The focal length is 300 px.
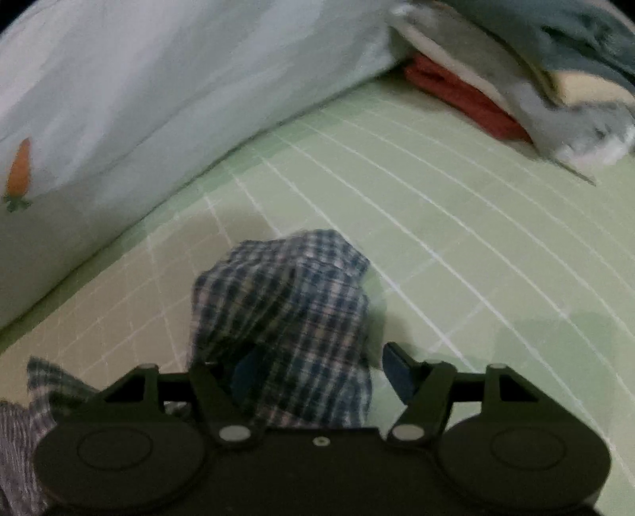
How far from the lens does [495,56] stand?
219 mm

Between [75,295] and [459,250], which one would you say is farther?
[75,295]

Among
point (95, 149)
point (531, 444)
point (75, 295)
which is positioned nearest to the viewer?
point (531, 444)

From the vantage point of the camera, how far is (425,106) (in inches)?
12.41

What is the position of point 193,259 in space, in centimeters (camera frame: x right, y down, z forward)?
(-11.2, -1.3, 23.2)

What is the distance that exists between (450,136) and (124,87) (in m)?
0.333

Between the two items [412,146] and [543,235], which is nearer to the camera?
[543,235]

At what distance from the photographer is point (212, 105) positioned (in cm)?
25.6

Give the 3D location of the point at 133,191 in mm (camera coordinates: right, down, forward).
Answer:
(-207, -91, 261)

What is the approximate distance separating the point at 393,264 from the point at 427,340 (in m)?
0.057

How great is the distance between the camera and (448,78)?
11.18 inches

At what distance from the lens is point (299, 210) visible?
0.783 feet

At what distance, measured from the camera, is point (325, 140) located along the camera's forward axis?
0.984 ft

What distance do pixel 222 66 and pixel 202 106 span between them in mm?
49

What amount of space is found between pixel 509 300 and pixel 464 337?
41mm

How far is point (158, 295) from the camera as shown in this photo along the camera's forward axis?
217mm

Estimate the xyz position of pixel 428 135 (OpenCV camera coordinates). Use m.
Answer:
(0.109, -0.149, 0.274)

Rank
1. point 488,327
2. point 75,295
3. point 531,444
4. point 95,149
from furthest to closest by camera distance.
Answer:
point 75,295, point 95,149, point 488,327, point 531,444

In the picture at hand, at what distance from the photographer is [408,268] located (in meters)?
0.186

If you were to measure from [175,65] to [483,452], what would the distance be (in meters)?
0.337

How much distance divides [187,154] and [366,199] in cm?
20.2

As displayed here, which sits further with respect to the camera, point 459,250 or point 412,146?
point 412,146

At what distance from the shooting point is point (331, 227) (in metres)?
0.220
